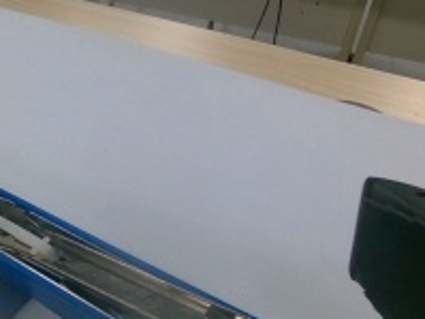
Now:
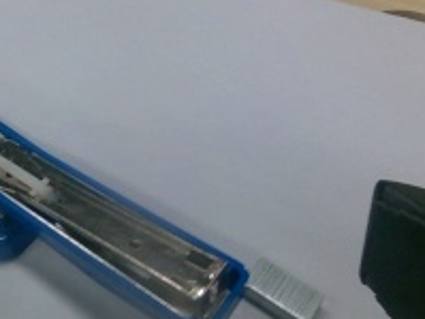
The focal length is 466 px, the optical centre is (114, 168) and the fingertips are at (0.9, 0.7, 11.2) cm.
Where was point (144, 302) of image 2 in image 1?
out of view
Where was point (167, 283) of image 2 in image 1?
out of view
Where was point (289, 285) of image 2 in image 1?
out of view
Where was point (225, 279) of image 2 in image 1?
out of view
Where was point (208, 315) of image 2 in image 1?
out of view
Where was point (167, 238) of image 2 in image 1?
[181, 296]
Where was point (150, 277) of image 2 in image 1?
out of view
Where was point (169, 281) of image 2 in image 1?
out of view
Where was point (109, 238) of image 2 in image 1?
[122, 296]
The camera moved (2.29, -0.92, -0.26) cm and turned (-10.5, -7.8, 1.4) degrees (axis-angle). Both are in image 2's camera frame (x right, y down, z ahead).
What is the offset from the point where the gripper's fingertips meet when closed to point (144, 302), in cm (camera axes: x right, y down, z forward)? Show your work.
Match in image 1: out of view, so can't triangulate
Depth: about 13.0 cm
Right of the camera = (x - centre x) * depth / focal length = (144 - 114) * 13.0 / 466 = 0.8 cm
Down from the camera = (y - centre y) * depth / focal length = (302 - 168) * 13.0 / 466 = 3.7 cm
From the fingertips = (right, down, depth) - fingertips = (0.8, 3.7, 13.0) - (0.9, 0.7, 11.2) = (-0.1, 3.0, 1.8) cm
Between the fingers? no
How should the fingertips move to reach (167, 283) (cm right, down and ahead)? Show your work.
Match in image 1: out of view, so can't triangulate
Depth: about 12.6 cm
Right of the camera = (x - centre x) * depth / focal length = (167 - 114) * 12.6 / 466 = 1.4 cm
Down from the camera = (y - centre y) * depth / focal length = (283 - 168) * 12.6 / 466 = 3.1 cm
From the fingertips = (right, down, depth) - fingertips = (1.4, 3.1, 12.6) - (0.9, 0.7, 11.2) = (0.5, 2.4, 1.4) cm
Between the fingers? no
